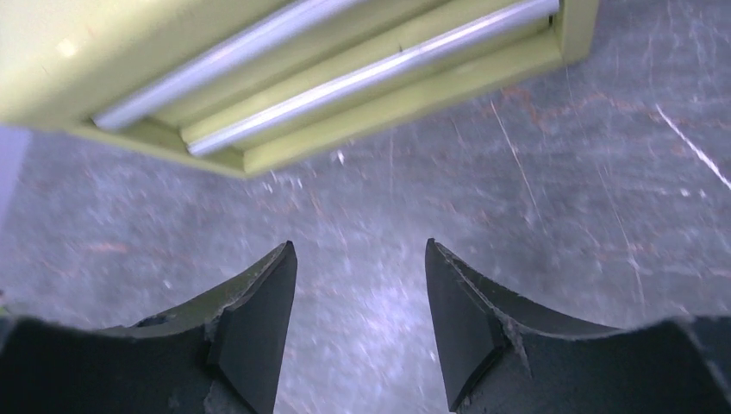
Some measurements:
Is the separation between the drawer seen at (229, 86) and the tool tip below 5.4 cm?
A: No
B: Yes
A
